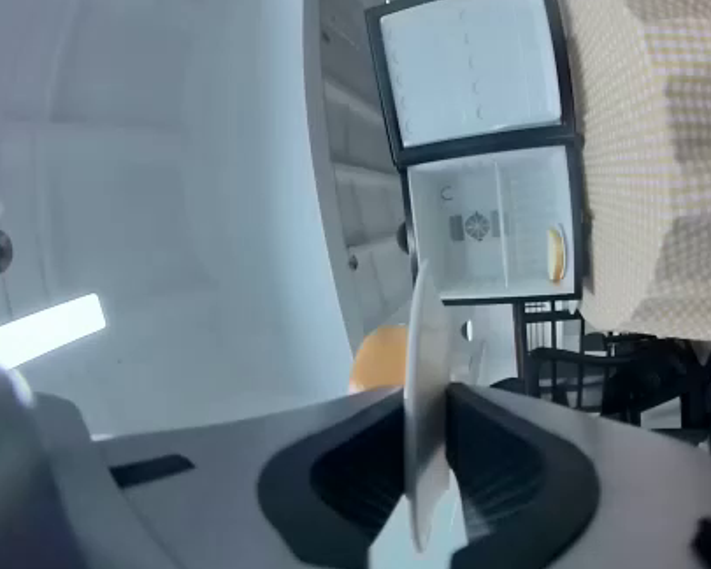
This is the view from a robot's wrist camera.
Prompt: Okay, how far behind the spot at pixel (x=603, y=71) does the spot at pixel (x=348, y=287) sit?
1. 3.34 m
2. 1.80 m
Response: 2

Prompt: Okay, how far behind the spot at pixel (x=478, y=273) does the spot at pixel (x=301, y=137) sit?
1. 4.09 m
2. 0.91 m
3. 1.93 m
Response: 2

Prompt: Okay, how far behind the spot at pixel (x=511, y=266) does the spot at pixel (x=225, y=146) sit?
1. 3.84 m
2. 1.40 m
3. 2.32 m
Response: 2

Prompt: Find the distance between the spot at pixel (x=239, y=136) and the camera.
1. 0.49 m
2. 2.05 m
3. 0.24 m
4. 1.00 m
Response: 2

Prompt: In the actual world, the spot at pixel (x=511, y=266) is how far from the spot at pixel (x=478, y=273)?
1. 0.12 m
2. 0.17 m
Response: 1

